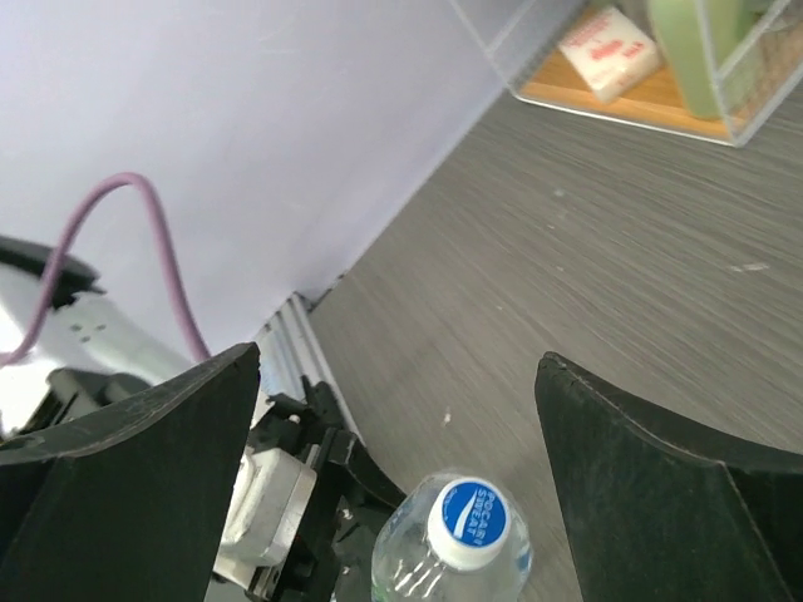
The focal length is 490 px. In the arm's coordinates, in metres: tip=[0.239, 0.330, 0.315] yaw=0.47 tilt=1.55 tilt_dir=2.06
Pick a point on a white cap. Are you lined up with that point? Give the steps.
White cap: pixel (474, 514)
Where the gripper would land if lowered vertically: (672, 538)
Gap right in the picture: about -0.019 m
Gap up in the picture: about -0.027 m, after correcting for the viewing angle (in raw pixels, the point is above the landing spot)
Picture right, in the arm's axes = (cos(yaw), sin(yaw)) = (cos(0.47), sin(0.47)) = (0.892, 0.453)
Picture up, in the arm's axes = (-sin(yaw), cos(yaw)) = (-0.453, 0.892)
Move = gap right * picture right + gap up * picture up = -0.019 * (0.892, 0.453) + (-0.027) * (-0.453, 0.892) = (-0.005, -0.033) m
Target = tip + move = (0.239, 0.330) + (-0.005, -0.033) = (0.234, 0.297) m
Distance to move = sqrt((-0.005)^2 + (-0.033)^2) = 0.033 m
Lined up (within 0.02 m)? 0.033 >= 0.02, so no
